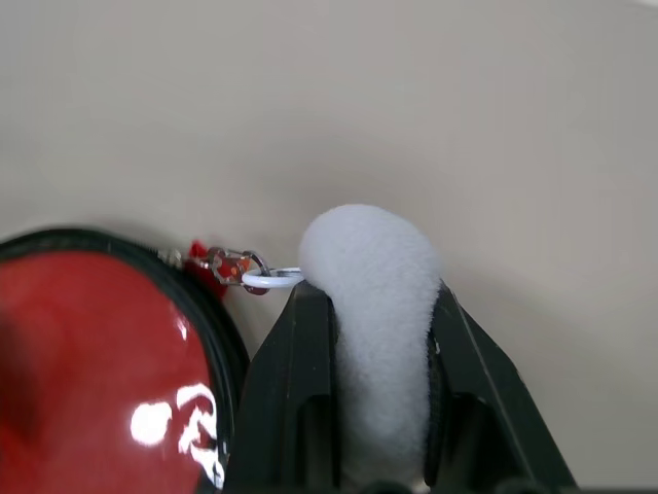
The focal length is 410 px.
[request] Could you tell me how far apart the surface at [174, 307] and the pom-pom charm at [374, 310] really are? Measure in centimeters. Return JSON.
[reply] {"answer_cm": 11.5}
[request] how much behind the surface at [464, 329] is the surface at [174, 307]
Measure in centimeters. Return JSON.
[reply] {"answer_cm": 9.4}
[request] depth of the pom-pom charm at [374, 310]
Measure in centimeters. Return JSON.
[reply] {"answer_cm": 6.9}
